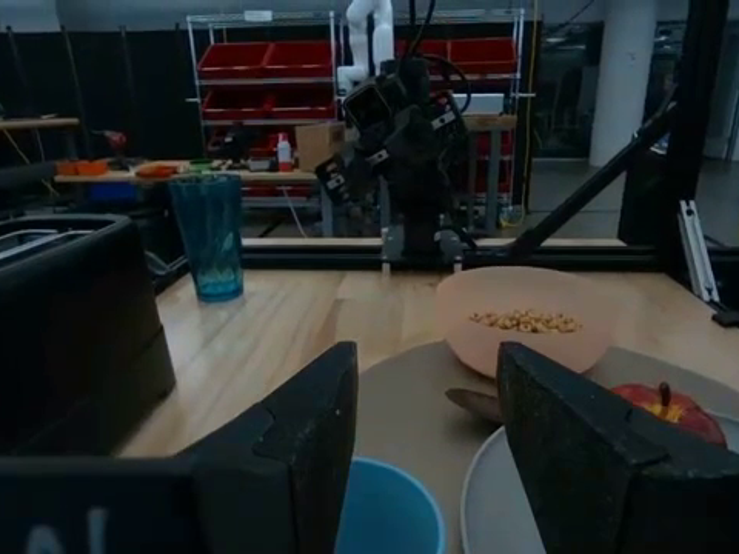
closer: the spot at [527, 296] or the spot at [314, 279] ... spot at [527, 296]
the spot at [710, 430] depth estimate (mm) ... 252
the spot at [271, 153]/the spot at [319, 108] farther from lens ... spot at [319, 108]
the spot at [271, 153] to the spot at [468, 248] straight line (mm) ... 2671
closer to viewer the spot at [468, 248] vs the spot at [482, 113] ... spot at [468, 248]
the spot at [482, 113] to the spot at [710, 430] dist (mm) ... 2592
